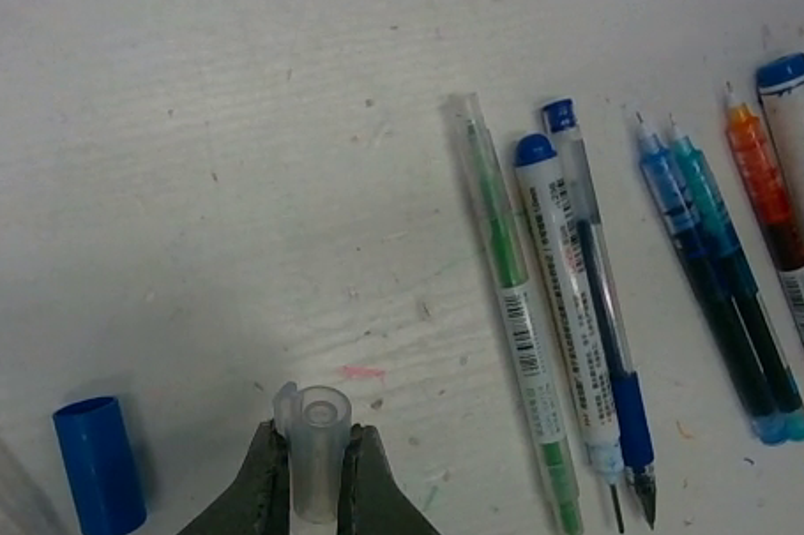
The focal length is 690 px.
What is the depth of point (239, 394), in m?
0.18
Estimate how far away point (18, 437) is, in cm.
16.1
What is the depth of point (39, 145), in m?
0.15
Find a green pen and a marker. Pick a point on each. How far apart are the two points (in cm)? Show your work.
Green pen: pixel (518, 295), depth ≈ 18.9 cm
Marker: pixel (538, 168), depth ≈ 18.5 cm
Difference in the image plane ≈ 3.4 cm
Depth difference = 18.9 - 18.5 = 0.4 cm
Straight-line distance = sqrt(difference in the image plane^2 + depth difference^2) = sqrt(3.4^2 + 0.4^2) = 3.4 cm
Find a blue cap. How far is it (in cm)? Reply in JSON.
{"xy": [94, 447], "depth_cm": 15.6}
